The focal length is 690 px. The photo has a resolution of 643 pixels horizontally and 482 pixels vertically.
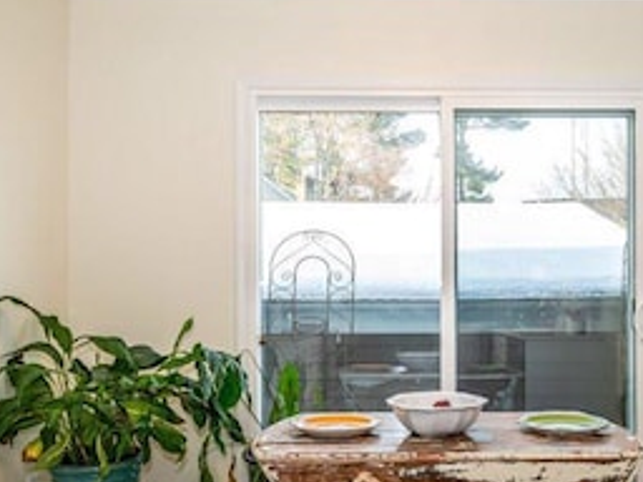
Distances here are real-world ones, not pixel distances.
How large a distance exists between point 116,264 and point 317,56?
3.92ft

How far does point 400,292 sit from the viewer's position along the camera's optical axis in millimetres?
2983

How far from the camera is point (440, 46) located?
2.92m

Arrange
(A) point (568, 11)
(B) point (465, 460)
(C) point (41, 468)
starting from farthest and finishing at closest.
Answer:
(A) point (568, 11)
(C) point (41, 468)
(B) point (465, 460)

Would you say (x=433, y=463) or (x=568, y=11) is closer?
(x=433, y=463)

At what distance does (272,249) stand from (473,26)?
127 centimetres

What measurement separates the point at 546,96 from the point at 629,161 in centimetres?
46

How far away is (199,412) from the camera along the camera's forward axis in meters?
2.58

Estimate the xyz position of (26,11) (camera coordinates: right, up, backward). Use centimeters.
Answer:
(-105, 83, -281)

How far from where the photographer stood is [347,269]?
3.03 meters

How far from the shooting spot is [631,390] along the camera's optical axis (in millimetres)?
2774

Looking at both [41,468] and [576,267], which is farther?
[576,267]

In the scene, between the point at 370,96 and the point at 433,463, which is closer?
the point at 433,463

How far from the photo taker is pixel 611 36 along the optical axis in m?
2.84

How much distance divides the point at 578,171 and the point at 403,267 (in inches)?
34.4

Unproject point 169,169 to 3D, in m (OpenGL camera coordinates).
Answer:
(-0.60, 0.28, -3.01)

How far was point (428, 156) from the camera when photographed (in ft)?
9.85

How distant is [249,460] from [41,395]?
74cm

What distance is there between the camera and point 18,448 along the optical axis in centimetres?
269

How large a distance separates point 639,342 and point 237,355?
5.53ft

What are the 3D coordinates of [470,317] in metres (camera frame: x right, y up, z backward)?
(0.66, -0.34, -2.93)

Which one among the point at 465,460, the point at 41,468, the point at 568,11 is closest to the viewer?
the point at 465,460

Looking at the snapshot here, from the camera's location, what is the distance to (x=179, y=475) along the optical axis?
9.55 feet
